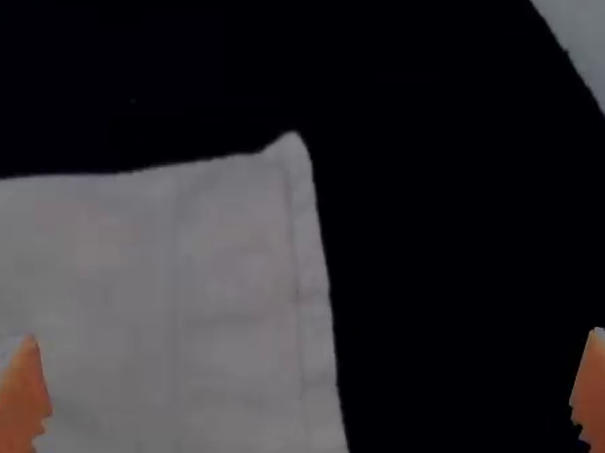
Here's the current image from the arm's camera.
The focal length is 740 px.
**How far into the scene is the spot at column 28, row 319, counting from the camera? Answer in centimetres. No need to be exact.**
Roughly 33cm from the viewpoint.

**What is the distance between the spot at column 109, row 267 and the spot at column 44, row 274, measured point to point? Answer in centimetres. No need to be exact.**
It comes to 4cm.

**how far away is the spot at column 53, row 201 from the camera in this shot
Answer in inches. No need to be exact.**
Close to 15in.

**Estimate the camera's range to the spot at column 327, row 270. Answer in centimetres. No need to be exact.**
Maybe 32cm.

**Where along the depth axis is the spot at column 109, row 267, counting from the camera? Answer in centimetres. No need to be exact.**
Maybe 34cm.

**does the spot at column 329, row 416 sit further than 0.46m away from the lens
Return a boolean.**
False

